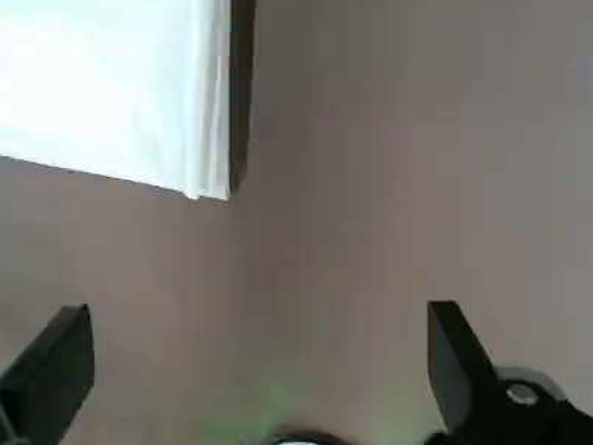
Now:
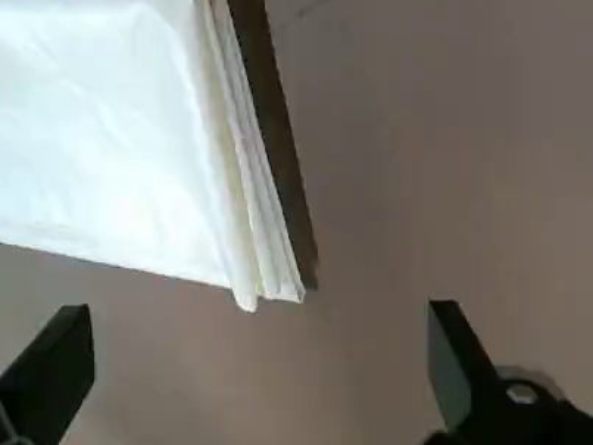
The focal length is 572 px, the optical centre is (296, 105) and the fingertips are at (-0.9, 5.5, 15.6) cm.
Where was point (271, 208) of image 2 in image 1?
[224, 127]
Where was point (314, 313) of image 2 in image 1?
[231, 208]
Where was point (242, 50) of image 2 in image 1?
[231, 9]
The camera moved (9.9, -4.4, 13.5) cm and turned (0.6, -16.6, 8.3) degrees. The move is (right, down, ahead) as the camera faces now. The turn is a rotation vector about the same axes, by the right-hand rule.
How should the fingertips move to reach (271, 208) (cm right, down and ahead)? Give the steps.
Same point in image 1: (224, 127)
Lens distortion: small
Without the rotation = (224, 127) rotated by (-0.6, 16.6, -8.3) degrees = (395, 131)
Disparity in x = 395 − 271 = 124 px
Pixels from centre = 395 − 296 = 99 px
Depth = (focal length × move right − pixels from centre × move ahead) ÷ disparity = (572 × 9.9 − 99 × 13.5) ÷ 124 = (5662.8 − 1336.5) ÷ 124 = 4326.3 ÷ 124 = 34.9 cm
Right of the camera = (x − centre x) × depth ÷ focal length = (271 − 296) × 34.9 ÷ 572 = -1.5 cm
Down from the camera = (y − centre y) × depth ÷ focal length = (208 − 105) × 34.9 ÷ 572 = 6.3 cm
From the fingertips = (right, down, depth) − fingertips = (-1.5, 6.3, 34.9) − (-0.9, 5.5, 15.6) = (-0.6, 0.8, 19.3) cm
Between the fingers? no
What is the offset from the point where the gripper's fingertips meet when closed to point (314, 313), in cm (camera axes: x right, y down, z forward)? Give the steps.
Same point in image 1: (231, 208)
Lens distortion: small
Without the rotation = (231, 208) rotated by (-0.6, 16.6, -8.3) degrees = (414, 212)
Disparity in y = 212 − 313 = -101 px
Pixels from centre = 212 − 105 = 107 px
Depth = (focal length × move down − pixels from centre × move ahead) ÷ disparity = (572 × (-4.4) − 107 × 13.5) ÷ (-101) = (-2516.8 − 1444.5) ÷ (-101) = -3961.3 ÷ (-101) = 39.2 cm
Right of the camera = (x − centre x) × depth ÷ focal length = (314 − 296) × 39.2 ÷ 572 = 1.2 cm
Down from the camera = (y − centre y) × depth ÷ focal length = (313 − 105) × 39.2 ÷ 572 = 14.3 cm
From the fingertips = (right, down, depth) − fingertips = (1.2, 14.3, 39.2) − (-0.9, 5.5, 15.6) = (2.1, 8.8, 23.6) cm
Between the fingers? no
